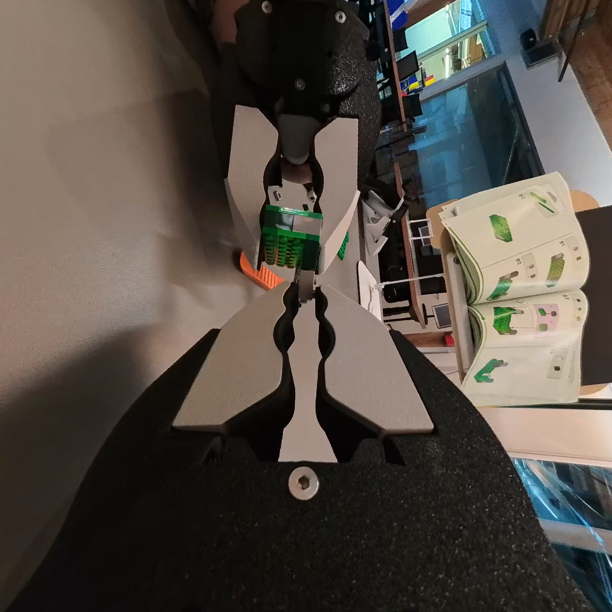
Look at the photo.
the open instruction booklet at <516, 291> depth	397 mm
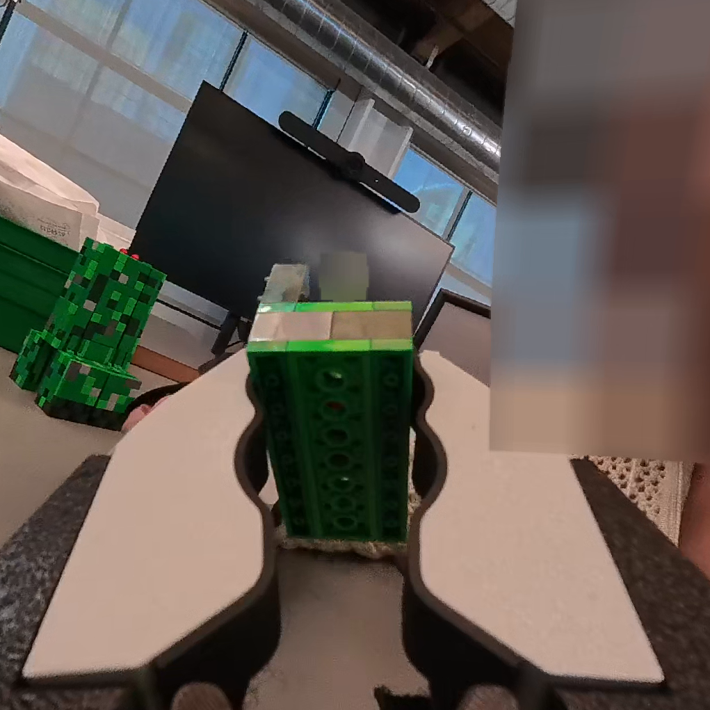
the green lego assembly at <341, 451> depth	118 mm
